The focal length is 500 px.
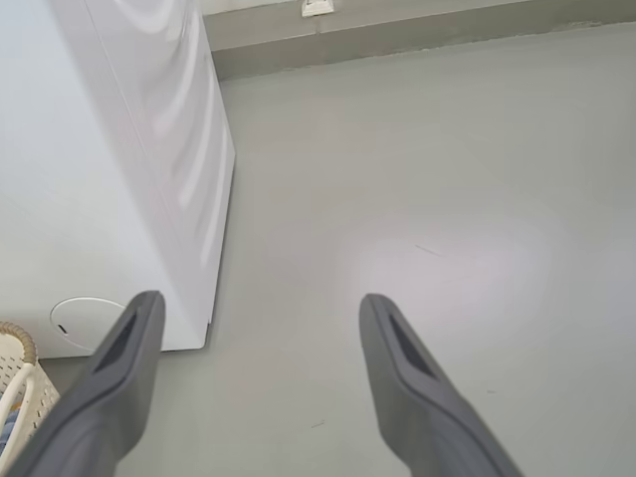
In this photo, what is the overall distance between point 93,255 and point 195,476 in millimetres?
230

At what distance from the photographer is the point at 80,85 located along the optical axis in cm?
31.5

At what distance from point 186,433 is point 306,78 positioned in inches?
29.45

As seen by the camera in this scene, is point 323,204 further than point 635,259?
Yes

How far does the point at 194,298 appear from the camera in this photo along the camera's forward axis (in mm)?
520

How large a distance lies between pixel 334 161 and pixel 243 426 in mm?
441

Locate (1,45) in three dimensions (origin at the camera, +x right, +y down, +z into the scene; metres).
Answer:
(-0.210, -0.129, 0.294)

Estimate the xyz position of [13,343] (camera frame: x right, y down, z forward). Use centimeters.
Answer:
(-30.2, 10.6, 45.1)

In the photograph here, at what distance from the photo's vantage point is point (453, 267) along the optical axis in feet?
1.966

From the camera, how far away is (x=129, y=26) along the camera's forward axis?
1.285ft

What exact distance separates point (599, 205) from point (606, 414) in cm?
28.0

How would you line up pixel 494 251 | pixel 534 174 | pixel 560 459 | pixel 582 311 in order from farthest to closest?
pixel 534 174
pixel 494 251
pixel 582 311
pixel 560 459

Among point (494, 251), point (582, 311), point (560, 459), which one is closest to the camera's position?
point (560, 459)

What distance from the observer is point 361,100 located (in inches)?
35.74

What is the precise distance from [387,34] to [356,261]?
1.965 ft

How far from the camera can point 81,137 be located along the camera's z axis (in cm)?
34.1

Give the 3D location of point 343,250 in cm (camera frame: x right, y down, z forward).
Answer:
(3.0, 1.5, 64.4)

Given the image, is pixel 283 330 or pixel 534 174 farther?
pixel 534 174

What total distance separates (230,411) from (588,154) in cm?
58.0

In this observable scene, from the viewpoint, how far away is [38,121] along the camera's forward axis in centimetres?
33.0

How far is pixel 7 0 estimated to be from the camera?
0.275 meters

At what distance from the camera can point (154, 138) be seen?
437 mm

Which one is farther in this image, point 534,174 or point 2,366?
point 534,174
